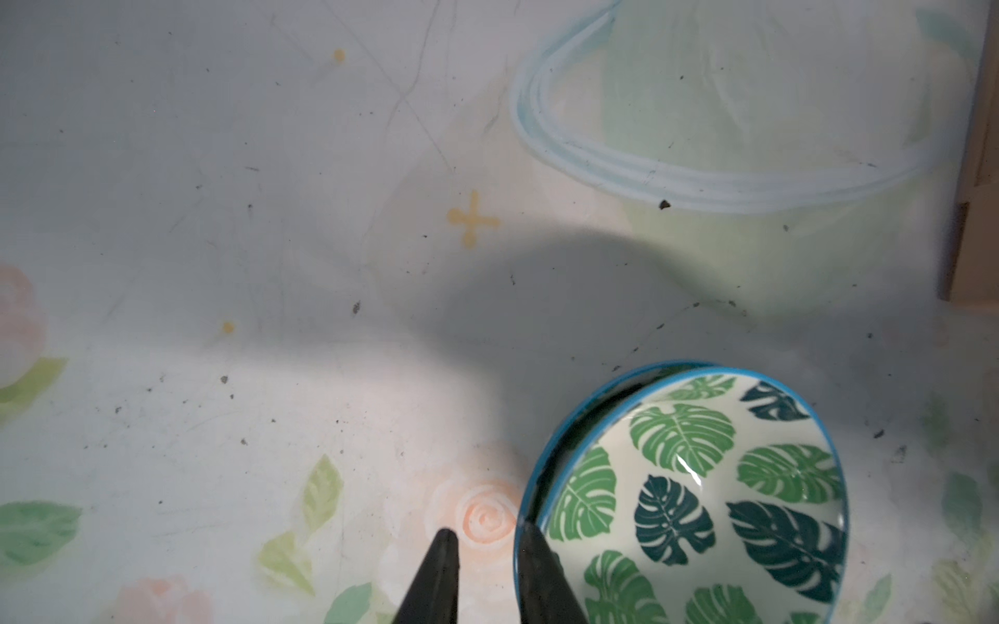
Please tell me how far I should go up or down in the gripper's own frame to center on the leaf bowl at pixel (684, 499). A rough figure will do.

down by 5 centimetres

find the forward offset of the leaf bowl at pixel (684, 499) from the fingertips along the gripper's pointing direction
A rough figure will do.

~5 centimetres

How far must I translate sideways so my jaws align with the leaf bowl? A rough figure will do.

right by 9 centimetres

